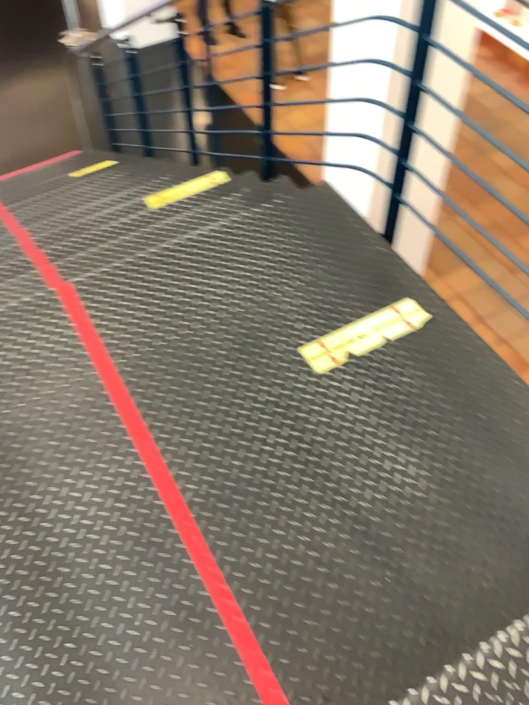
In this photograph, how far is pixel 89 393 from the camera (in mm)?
2012

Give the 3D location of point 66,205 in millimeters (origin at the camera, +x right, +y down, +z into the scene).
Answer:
(-1027, -763, 3615)

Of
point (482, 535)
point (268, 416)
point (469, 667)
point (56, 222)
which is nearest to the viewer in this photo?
point (469, 667)

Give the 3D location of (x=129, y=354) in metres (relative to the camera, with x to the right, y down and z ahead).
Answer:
(-0.40, 0.00, 2.09)

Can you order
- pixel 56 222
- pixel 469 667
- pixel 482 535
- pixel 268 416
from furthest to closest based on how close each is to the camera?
1. pixel 56 222
2. pixel 268 416
3. pixel 482 535
4. pixel 469 667

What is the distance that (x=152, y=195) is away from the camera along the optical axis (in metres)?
3.34

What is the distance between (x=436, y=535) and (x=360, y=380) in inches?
19.1

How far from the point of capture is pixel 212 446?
1892 mm

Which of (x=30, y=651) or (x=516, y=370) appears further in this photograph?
(x=516, y=370)

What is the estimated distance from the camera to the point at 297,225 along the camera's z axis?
95.0 inches

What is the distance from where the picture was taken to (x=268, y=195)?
9.25 ft

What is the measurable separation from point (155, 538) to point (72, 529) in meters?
0.21

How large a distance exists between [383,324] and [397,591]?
80 cm

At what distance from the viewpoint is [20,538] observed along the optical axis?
1.74m

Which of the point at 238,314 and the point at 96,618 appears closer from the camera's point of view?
the point at 96,618

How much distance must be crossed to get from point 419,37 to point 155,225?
4.04 ft

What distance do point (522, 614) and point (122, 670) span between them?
0.87m

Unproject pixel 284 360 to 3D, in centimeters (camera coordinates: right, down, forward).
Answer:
(6, 2, 207)

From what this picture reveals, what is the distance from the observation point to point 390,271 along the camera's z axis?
2242 millimetres

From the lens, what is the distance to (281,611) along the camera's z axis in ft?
5.36

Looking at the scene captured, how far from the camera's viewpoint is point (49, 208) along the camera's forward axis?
3594 mm

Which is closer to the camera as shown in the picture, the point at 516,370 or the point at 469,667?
the point at 469,667

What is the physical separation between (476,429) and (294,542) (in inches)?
23.0
